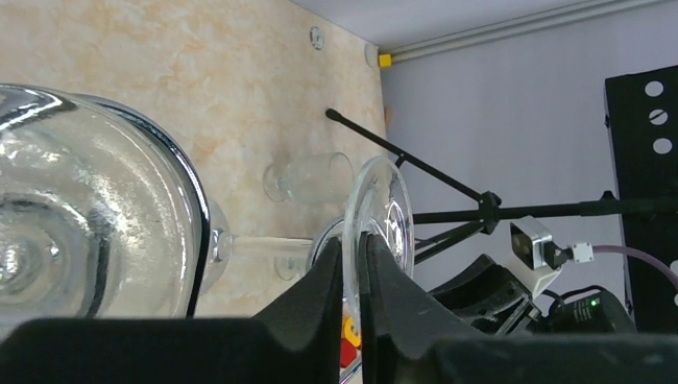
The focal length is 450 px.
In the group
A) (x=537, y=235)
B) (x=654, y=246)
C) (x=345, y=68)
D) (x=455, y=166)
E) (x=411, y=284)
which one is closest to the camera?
(x=411, y=284)

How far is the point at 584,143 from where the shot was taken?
87.3cm

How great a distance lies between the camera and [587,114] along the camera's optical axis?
0.869 metres

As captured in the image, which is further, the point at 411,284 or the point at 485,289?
the point at 485,289

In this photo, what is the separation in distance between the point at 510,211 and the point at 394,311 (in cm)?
64.7

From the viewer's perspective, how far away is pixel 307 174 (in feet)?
1.973

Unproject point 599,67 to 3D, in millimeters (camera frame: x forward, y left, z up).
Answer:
(858, -512, 245)

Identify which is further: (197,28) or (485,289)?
(197,28)

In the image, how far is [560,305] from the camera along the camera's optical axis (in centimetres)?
47.6

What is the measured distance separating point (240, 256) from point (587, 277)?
0.681 metres

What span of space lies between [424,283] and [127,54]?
47.5 centimetres

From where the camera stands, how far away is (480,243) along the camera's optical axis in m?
0.981

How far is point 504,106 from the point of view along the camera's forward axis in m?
0.949

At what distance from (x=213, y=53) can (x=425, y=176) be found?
0.598 metres

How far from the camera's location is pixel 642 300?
2.025ft

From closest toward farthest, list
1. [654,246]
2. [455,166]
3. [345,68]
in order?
1. [654,246]
2. [345,68]
3. [455,166]

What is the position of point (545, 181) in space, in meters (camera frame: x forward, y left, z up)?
(0.911, -0.425, 0.023)

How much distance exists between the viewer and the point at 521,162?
3.064 ft

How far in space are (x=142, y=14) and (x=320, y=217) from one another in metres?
0.403

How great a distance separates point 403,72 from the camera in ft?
3.462

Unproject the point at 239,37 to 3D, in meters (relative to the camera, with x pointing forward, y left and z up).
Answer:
(0.625, 0.138, 0.215)

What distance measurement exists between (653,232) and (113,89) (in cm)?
70.8

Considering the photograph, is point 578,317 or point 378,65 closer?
point 578,317
